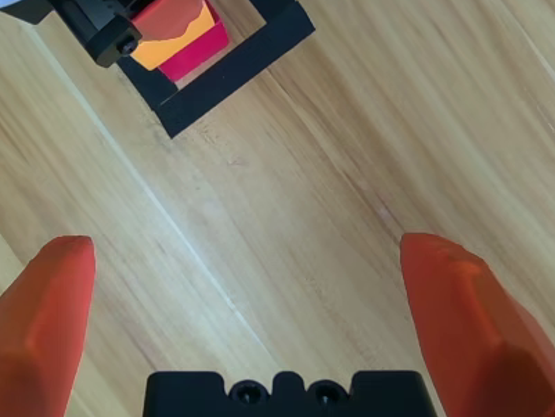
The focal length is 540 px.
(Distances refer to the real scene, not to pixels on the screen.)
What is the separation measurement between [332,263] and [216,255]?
67 mm

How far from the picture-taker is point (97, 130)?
1.027 ft

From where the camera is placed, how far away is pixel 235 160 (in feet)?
1.023

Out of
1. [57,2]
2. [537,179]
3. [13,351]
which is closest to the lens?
[13,351]

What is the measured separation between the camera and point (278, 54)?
0.310 m

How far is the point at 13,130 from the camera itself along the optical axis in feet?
1.030

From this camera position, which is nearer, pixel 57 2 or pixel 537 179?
pixel 57 2

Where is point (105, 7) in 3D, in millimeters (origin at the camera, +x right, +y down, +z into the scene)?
(-47, -55, 145)

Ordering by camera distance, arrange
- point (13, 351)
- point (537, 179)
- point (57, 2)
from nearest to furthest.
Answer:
point (13, 351) < point (57, 2) < point (537, 179)

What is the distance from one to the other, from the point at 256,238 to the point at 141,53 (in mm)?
124

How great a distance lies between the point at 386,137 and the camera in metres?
0.310

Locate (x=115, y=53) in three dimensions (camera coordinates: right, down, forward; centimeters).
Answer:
(-4.6, -4.4, 15.1)

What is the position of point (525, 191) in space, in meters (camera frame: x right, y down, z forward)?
(0.135, -0.009, 0.309)

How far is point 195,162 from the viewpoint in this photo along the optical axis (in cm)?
31.2

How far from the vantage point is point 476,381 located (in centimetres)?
11.1

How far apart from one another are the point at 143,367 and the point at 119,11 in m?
0.228

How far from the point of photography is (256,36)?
31.0cm

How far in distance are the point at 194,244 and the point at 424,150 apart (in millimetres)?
140

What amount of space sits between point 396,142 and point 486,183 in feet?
0.177

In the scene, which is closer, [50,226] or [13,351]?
[13,351]

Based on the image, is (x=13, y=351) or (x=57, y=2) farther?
(x=57, y=2)

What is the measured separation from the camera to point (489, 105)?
1.012 feet

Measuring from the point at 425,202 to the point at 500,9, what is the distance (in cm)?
11.2
